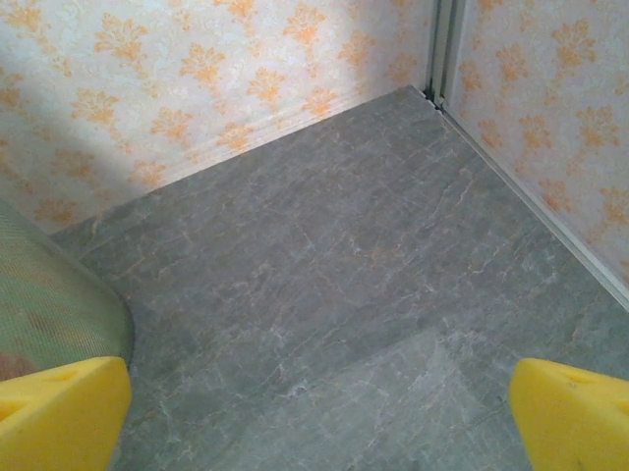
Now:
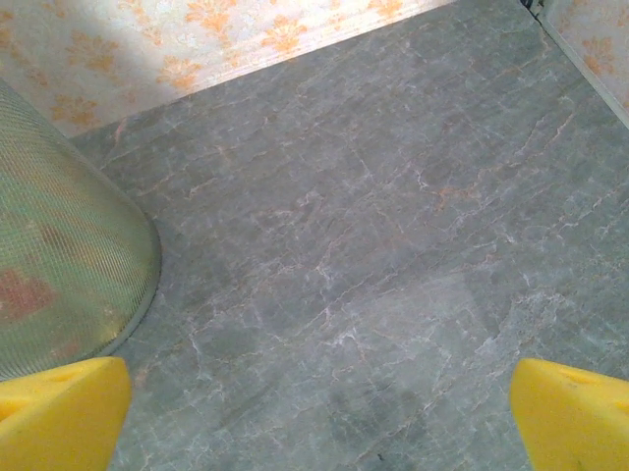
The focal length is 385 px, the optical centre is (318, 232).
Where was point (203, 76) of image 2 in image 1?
[169, 173]
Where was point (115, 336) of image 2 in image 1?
hidden
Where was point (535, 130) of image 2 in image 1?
[443, 197]
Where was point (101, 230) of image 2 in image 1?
[79, 312]
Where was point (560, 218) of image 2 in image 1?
[469, 267]
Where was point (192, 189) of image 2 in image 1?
[160, 271]
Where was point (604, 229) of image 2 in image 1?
[504, 273]
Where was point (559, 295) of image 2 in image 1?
[473, 332]
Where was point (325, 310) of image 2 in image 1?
[279, 366]
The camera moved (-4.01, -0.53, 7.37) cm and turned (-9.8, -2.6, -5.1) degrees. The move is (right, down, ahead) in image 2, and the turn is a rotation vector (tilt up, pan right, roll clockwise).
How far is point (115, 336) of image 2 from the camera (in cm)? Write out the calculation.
Same point in image 1: hidden, so can't triangulate
Depth by eye: about 37.4 cm
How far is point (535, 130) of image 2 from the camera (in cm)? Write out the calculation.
Same point in image 1: (443, 197)
Lens distortion: small
With the camera's turn undone = (443, 197) rotated by (9.8, 2.6, 5.1) degrees = (472, 141)
Shift in x = 472 - 535 = -63 px
Pixels from centre = 472 - 318 = 154 px
Depth = (focal length * move right - pixels from centre * move ahead) / shift = (385 * (-4.01) - 154 * 7.37) / (-63) = (-1543.85 - 1134.98) / (-63) = -2678.83 / (-63) = 42.5 cm
